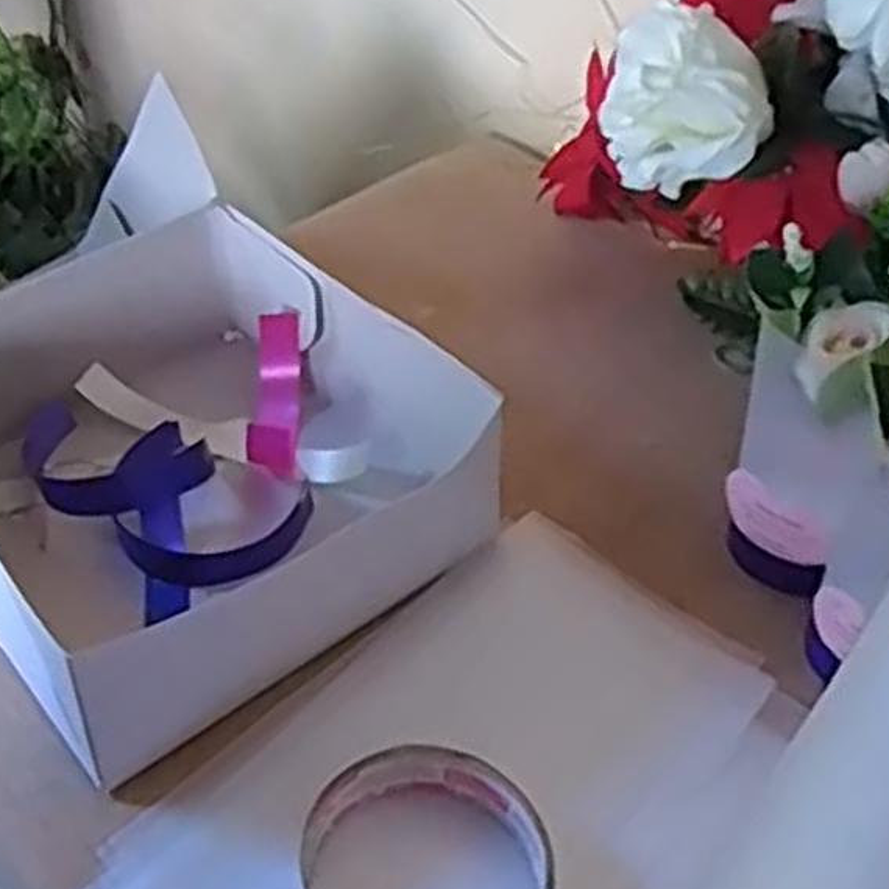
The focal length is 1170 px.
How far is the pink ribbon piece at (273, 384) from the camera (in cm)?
54.4
